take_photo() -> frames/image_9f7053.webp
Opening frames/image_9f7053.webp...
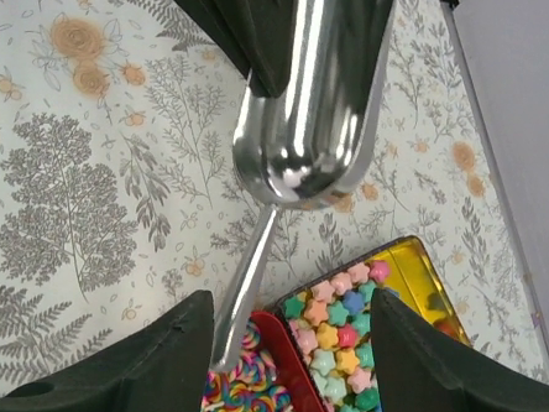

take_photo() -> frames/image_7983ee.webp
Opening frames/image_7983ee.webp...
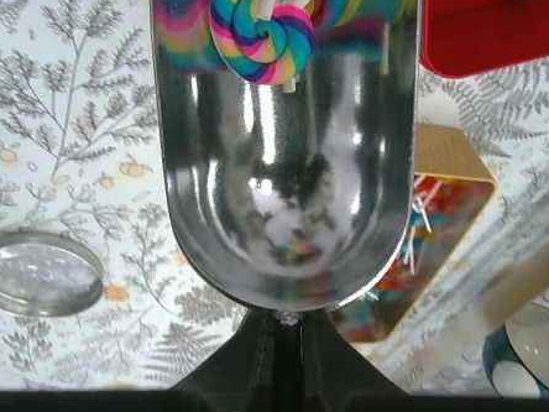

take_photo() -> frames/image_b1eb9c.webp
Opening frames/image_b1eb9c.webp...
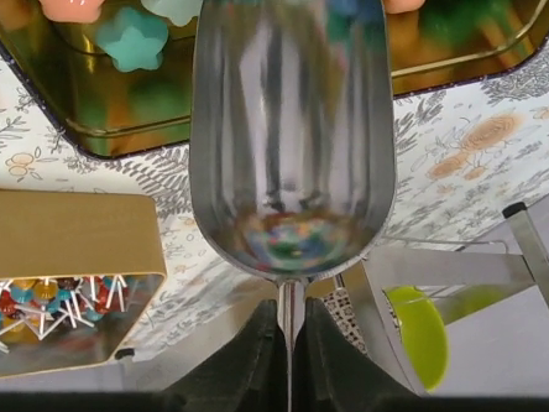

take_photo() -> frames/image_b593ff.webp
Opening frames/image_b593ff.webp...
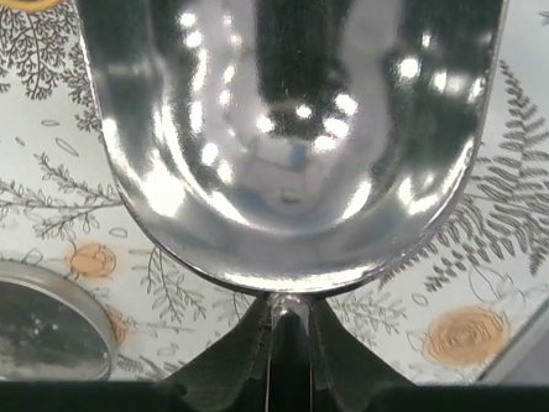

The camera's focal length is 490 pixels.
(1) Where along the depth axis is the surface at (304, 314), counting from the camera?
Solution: 119 mm
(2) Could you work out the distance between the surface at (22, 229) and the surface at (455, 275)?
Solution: 181 mm
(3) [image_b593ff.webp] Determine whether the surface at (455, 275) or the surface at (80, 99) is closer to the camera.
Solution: The surface at (80, 99)
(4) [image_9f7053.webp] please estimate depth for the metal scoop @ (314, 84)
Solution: 191 mm
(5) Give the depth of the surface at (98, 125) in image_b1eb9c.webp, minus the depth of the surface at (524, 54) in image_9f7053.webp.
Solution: -446 mm
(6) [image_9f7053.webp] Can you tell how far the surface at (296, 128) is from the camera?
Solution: 190 mm
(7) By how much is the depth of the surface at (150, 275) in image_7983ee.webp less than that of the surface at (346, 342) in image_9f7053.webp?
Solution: 66 mm
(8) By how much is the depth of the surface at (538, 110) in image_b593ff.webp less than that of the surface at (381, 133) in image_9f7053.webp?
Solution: 393 mm
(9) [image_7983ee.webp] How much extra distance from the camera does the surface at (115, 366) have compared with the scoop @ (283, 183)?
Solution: 344 mm
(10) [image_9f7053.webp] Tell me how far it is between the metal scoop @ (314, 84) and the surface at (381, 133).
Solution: 388 mm
